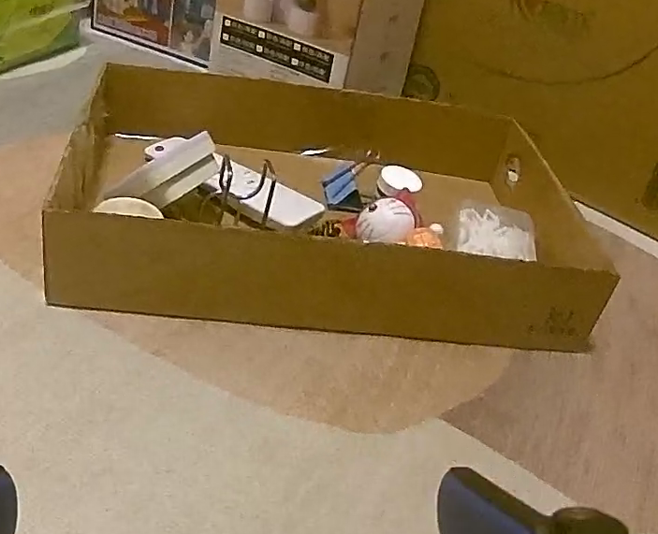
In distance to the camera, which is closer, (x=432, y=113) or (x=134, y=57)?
(x=432, y=113)

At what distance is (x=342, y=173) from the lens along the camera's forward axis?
0.528 m

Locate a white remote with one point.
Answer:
(266, 194)

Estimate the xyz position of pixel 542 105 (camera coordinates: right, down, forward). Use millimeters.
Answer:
(196, -147, 604)

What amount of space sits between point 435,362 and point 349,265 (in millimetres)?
84

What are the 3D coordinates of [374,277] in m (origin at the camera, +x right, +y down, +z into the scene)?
(0.025, 0.005, 0.381)

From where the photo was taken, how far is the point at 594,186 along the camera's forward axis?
61.6cm

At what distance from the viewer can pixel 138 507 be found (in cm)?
28.4

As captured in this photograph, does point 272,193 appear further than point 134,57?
No

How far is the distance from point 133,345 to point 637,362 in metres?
0.335

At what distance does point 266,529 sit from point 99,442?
88 millimetres

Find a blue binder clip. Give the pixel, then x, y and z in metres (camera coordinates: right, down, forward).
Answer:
(345, 185), at (0.013, -0.061, 0.522)

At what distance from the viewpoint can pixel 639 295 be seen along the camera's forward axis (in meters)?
0.523

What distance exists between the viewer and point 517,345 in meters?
0.432

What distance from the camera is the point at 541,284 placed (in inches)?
15.77

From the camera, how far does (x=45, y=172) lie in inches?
18.93

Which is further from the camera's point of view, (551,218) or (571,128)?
(571,128)

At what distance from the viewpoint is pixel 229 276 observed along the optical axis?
371 mm

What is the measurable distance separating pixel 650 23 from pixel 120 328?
482 mm

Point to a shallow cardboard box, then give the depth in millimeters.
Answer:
(322, 283), 380 millimeters
